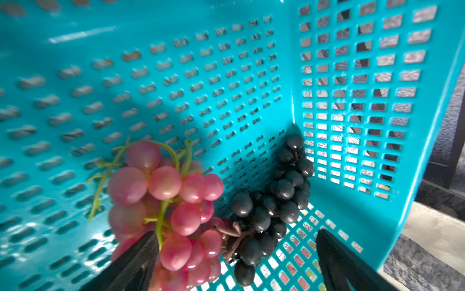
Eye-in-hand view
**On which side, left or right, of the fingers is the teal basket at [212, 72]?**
Left

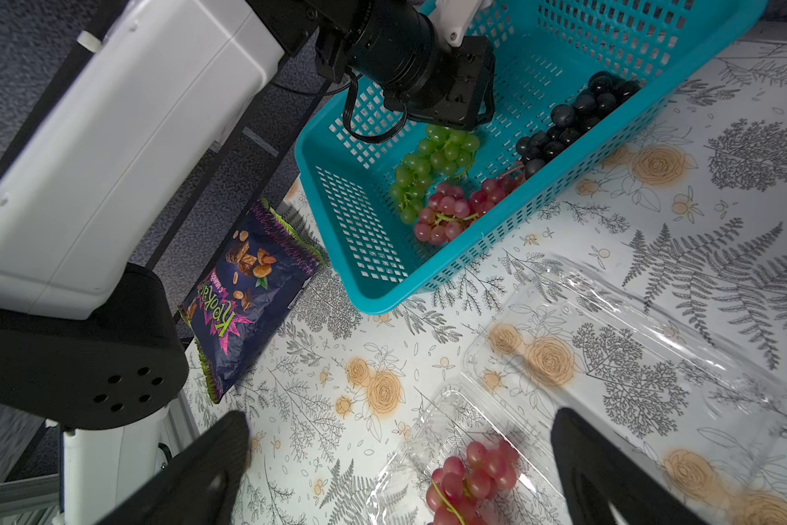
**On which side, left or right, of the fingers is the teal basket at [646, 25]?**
Right

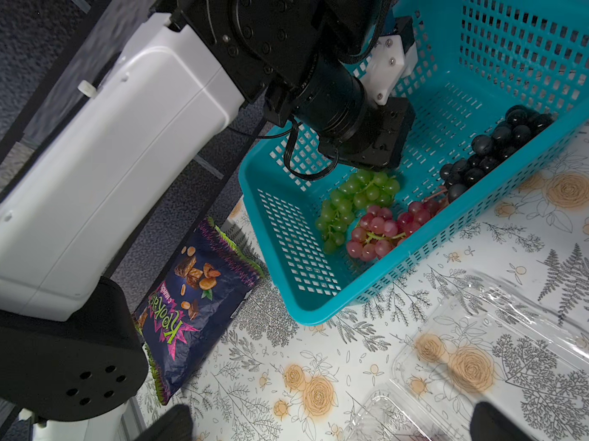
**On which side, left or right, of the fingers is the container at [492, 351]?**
Right

